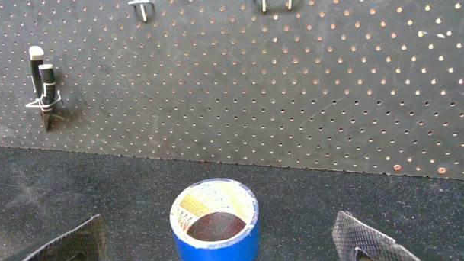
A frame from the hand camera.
How far off are the gripper fingertips from the blue tape roll near x=214, y=224 in cm? Tell me briefly. -> 20 centimeters in a straight line.
